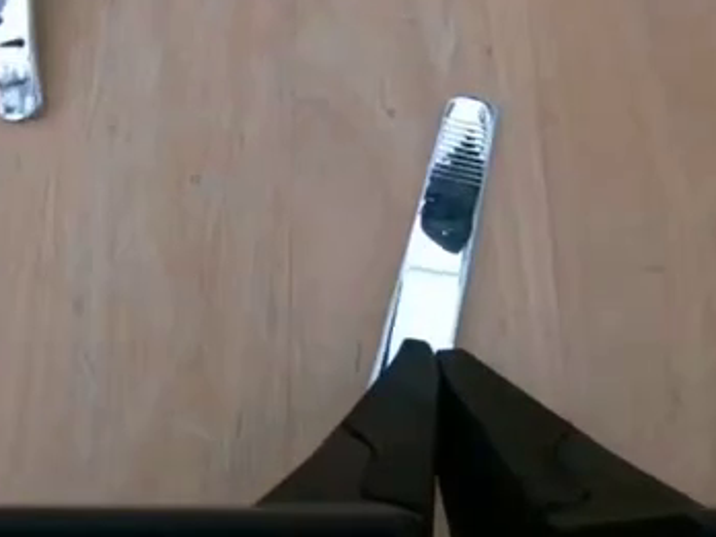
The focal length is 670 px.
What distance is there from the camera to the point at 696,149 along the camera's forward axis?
0.13m

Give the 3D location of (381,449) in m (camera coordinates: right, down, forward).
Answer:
(0.002, 0.019, 0.069)

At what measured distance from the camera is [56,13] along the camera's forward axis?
146 millimetres

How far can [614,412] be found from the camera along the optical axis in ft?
0.40

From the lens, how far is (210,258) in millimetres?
135

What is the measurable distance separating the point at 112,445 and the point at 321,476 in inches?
3.06

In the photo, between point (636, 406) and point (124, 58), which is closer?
point (636, 406)

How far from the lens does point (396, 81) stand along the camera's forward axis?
0.13m

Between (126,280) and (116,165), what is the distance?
2.5cm

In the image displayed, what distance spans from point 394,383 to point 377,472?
0.02m

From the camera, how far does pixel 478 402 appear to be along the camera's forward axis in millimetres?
81

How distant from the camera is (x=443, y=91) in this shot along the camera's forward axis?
129 mm

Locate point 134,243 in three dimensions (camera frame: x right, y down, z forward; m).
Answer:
(-0.045, -0.005, 0.136)

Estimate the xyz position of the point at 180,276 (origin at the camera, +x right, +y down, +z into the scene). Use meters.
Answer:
(-0.036, 0.002, 0.134)

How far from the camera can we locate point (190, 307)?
0.436ft

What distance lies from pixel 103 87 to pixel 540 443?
4.64 inches

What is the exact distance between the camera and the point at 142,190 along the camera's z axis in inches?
5.43

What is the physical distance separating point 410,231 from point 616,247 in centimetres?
4.0

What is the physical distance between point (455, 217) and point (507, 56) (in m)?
0.04
